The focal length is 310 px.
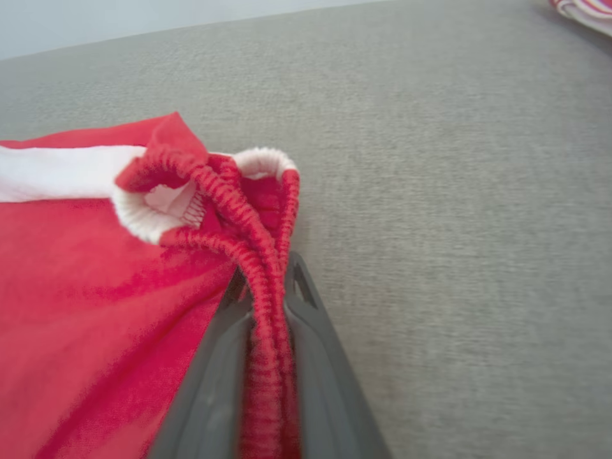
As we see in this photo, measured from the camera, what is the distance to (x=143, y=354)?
0.108 metres

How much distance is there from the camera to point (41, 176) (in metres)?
0.144

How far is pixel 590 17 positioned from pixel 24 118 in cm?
38.4

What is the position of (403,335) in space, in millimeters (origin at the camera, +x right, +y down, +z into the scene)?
(35, 38, 113)

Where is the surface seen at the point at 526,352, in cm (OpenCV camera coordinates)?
(7.4, 4.2, 10.7)

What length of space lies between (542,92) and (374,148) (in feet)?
0.314

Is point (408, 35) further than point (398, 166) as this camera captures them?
Yes

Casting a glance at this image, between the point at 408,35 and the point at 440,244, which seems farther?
the point at 408,35

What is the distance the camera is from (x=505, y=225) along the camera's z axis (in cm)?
13.3

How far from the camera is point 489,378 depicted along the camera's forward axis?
10.3 centimetres

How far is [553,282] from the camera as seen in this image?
0.119 metres

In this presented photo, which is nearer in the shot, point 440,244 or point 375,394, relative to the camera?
point 375,394

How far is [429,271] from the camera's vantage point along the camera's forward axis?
125mm

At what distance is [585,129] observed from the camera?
6.22 inches

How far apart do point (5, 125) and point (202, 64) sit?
151mm

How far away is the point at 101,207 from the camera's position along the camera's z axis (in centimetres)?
14.5

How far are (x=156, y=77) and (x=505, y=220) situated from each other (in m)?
0.242
